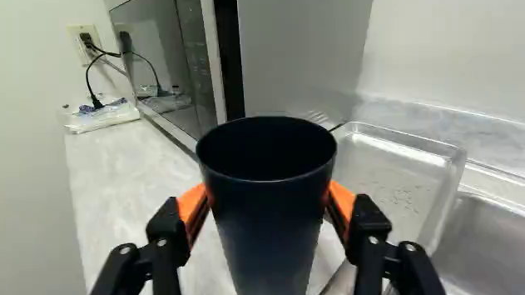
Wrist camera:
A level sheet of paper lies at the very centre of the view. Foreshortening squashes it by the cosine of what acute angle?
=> 60°.
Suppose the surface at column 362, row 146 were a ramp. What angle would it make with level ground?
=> 2°.
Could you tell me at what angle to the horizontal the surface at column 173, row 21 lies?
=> 88°.
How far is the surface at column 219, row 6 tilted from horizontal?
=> 89°.
